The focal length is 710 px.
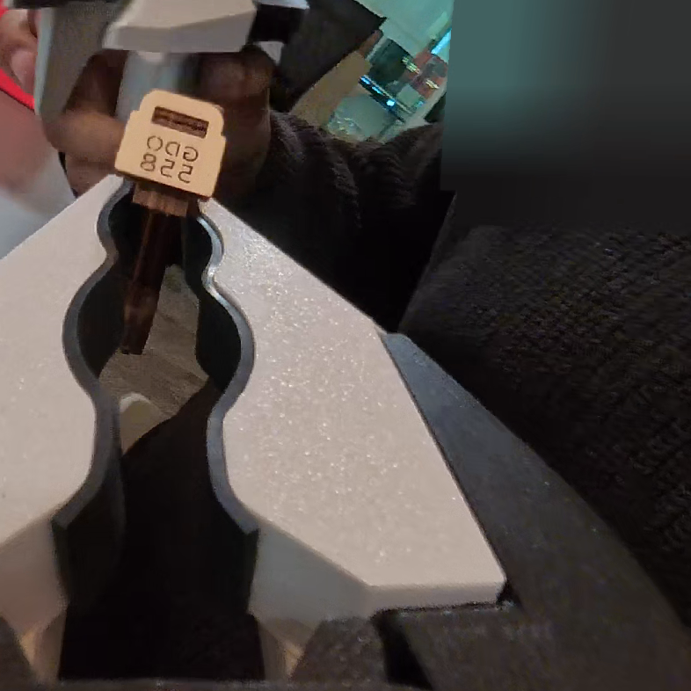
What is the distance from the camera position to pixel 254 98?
26.7 centimetres

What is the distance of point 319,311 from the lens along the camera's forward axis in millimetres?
100

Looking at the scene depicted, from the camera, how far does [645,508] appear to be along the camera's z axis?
0.694 feet

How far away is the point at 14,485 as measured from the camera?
2.72 inches

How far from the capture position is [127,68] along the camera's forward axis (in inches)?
9.65

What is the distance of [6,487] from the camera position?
0.226ft

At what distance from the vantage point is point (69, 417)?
7.7cm

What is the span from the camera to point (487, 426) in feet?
0.29

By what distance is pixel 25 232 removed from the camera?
0.32m
